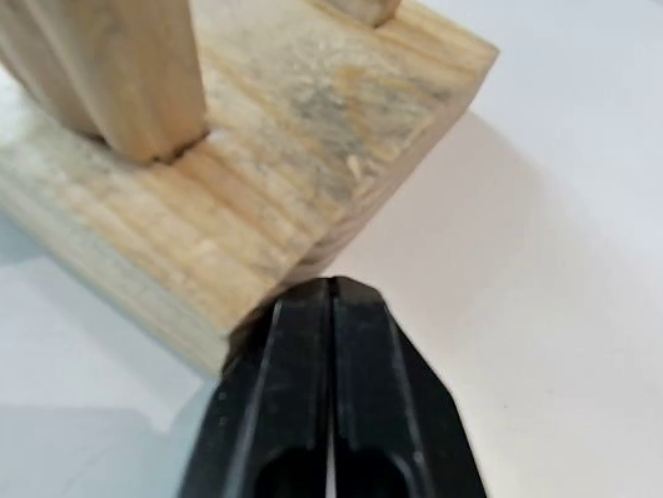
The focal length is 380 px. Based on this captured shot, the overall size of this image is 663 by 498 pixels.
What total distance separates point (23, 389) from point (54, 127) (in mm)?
55

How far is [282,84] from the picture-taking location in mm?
97

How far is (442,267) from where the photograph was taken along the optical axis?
10.9 centimetres

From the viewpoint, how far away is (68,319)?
0.086 m

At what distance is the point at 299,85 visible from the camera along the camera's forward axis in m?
0.098

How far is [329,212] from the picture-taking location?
0.263 ft

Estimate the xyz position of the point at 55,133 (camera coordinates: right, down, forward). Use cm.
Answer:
(-5.5, -2.3, 7.6)

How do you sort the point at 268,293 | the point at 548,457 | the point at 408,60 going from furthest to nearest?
the point at 408,60
the point at 548,457
the point at 268,293

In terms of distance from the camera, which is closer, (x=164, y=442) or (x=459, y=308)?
(x=164, y=442)

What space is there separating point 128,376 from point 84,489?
2.3 centimetres

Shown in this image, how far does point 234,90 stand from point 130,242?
0.046 metres

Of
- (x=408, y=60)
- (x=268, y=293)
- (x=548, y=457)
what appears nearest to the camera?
(x=268, y=293)

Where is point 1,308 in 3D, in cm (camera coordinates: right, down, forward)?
(-7.5, 1.4, 8.4)

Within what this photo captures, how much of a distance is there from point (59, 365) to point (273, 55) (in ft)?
0.298

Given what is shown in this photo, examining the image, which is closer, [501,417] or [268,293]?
[268,293]

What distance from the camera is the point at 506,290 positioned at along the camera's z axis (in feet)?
0.369

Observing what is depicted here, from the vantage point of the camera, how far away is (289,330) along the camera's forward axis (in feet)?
0.212

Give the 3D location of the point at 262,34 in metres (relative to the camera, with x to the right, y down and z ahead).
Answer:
(-0.019, -0.058, 0.107)

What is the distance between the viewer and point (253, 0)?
0.374 ft

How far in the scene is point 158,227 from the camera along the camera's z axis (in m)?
0.071

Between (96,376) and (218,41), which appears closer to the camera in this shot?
(96,376)
